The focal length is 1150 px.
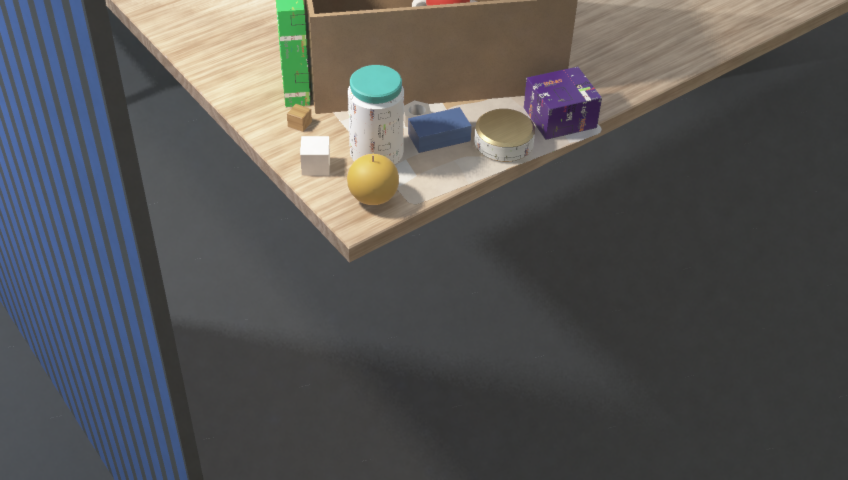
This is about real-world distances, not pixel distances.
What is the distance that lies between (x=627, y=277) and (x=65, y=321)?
4.221 ft

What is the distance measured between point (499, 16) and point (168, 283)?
48.94 inches

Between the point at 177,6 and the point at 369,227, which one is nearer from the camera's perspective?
the point at 369,227

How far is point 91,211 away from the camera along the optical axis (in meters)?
1.369

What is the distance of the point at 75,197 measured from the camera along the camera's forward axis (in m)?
1.411

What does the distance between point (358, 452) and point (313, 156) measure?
0.879 meters

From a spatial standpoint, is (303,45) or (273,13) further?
(273,13)

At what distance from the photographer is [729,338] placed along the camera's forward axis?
250.0 centimetres

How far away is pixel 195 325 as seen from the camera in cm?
249.1

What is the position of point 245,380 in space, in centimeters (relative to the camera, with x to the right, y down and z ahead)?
(-37.2, 29.3, 238.9)

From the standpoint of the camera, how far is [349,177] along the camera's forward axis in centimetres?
152.9

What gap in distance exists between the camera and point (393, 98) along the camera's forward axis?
5.011ft

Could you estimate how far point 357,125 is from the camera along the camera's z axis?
155.6 cm

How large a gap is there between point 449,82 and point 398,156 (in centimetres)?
16.2

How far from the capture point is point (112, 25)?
10.731ft

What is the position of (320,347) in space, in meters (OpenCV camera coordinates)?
(-0.222, 0.230, 2.456)

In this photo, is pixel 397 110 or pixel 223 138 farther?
pixel 223 138

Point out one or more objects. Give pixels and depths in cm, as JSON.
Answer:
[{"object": "jar", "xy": [376, 113], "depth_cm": 152.9}, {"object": "block", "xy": [439, 129], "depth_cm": 162.7}]
